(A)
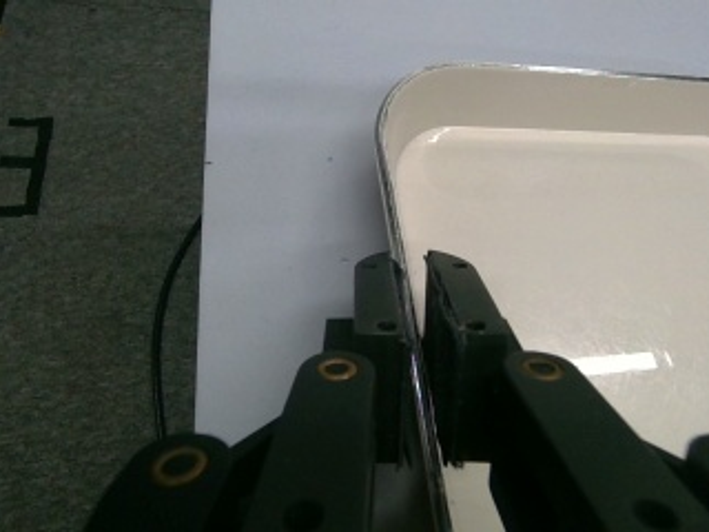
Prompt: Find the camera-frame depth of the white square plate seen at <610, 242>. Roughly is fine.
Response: 124 millimeters

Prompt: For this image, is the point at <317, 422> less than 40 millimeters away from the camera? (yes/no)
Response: no

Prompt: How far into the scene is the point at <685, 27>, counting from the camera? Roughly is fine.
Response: 189 millimeters

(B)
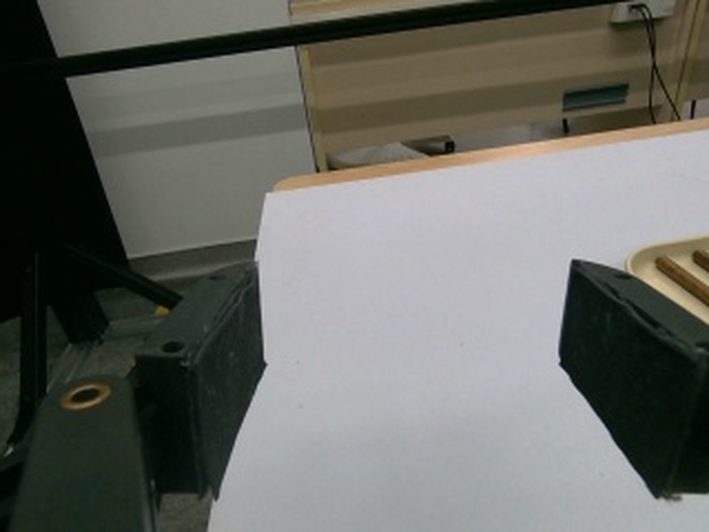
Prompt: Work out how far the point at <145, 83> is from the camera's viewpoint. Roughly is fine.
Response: 1294 millimeters

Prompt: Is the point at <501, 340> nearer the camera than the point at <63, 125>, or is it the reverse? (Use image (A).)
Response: the point at <501, 340>

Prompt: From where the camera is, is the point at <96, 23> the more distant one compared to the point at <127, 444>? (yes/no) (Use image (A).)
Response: yes

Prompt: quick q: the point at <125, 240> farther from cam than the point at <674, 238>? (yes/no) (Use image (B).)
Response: yes

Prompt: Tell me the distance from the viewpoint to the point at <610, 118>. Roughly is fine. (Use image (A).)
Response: 144 millimeters

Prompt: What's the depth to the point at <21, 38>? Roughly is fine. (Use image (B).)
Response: 1028 millimeters

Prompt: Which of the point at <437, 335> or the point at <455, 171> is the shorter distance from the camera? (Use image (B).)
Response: the point at <437, 335>

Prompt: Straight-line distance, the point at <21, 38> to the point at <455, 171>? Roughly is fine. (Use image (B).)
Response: 1066 millimeters

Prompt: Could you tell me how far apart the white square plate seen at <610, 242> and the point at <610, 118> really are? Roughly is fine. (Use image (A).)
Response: 45 millimeters

